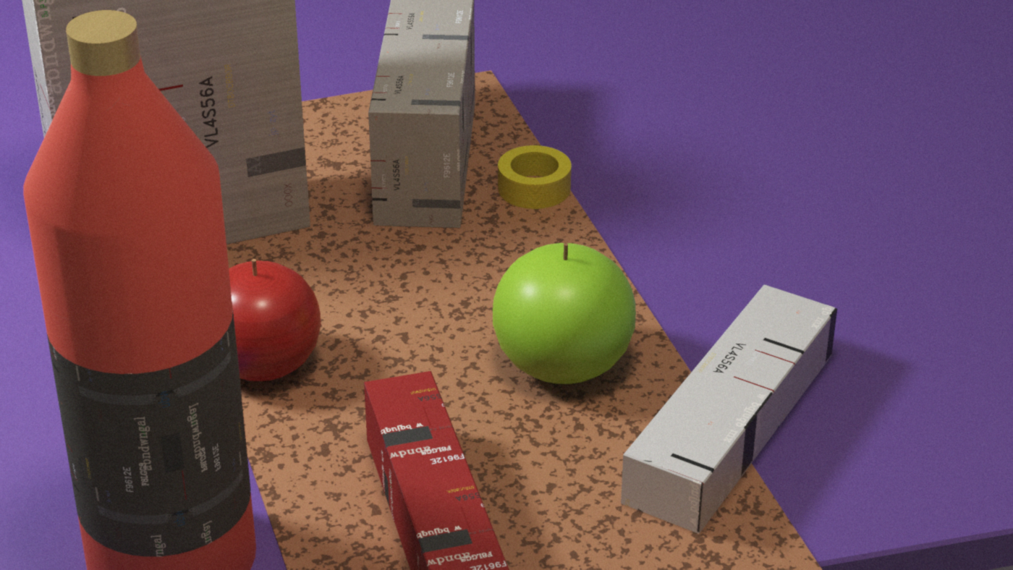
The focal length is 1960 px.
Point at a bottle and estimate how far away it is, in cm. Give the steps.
Pixel: (140, 317)
Opposite edges: (41, 303), (229, 284)
Apparent size = sqrt((229 - 41)^2 + (303 - 284)^2) = 189 px
True size: about 8.6 cm
Depth = focal length * true size / apparent size = 1960 * 8.6 / 189 = 89.2 cm
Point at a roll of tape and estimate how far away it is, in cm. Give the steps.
Pixel: (534, 187)
Opposite edges: (498, 177), (570, 177)
Apparent size = 570 - 498 = 72 px
True size: about 4.7 cm
Depth = focal length * true size / apparent size = 1960 * 4.7 / 72 = 127.9 cm
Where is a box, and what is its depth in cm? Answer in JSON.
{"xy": [422, 113], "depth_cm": 122.2}
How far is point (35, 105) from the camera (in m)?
1.401
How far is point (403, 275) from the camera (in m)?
1.230
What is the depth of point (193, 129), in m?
1.200
